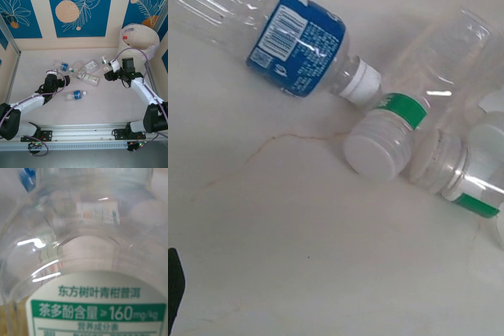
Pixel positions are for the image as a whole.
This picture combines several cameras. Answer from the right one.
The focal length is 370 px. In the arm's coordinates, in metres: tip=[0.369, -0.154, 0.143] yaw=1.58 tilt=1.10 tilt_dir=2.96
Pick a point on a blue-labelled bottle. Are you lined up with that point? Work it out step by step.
Blue-labelled bottle: at (246, 15)
Spot straight below the gripper: (280, 326)
Offset right in the image ≈ -0.050 m
Offset up in the image ≈ 0.153 m
Image right, in the arm's axes = (cos(yaw), sin(yaw)) = (cos(1.58), sin(1.58)) = (-0.009, 1.000)
Image up, in the arm's axes = (-sin(yaw), cos(yaw)) = (-1.000, -0.009)
Move = offset right × image right + offset up × image up = -0.050 × (-0.009, 1.000) + 0.153 × (-1.000, -0.009) = (-0.153, -0.051) m
New position = tip + move = (0.369, -0.154) + (-0.153, -0.051) = (0.216, -0.205) m
Distance to move = √((-0.153)² + (-0.051)²) = 0.161 m
Lined up (within 0.02 m)? 0.161 ≥ 0.02, so no
